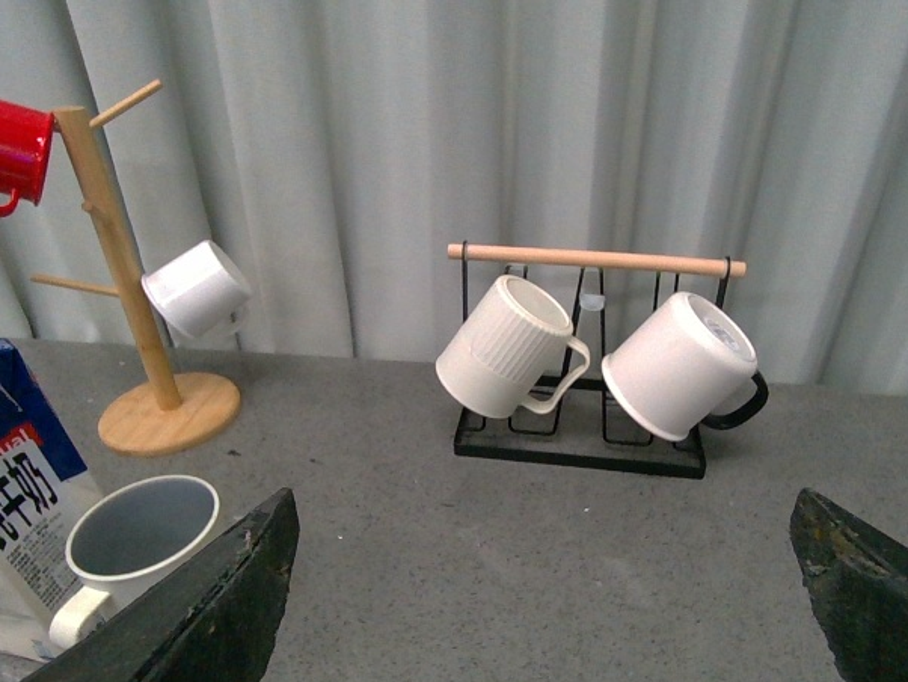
### distance from camera to the cup at (x=518, y=332)?
Options: 18.2 inches | 33.6 inches
18.2 inches

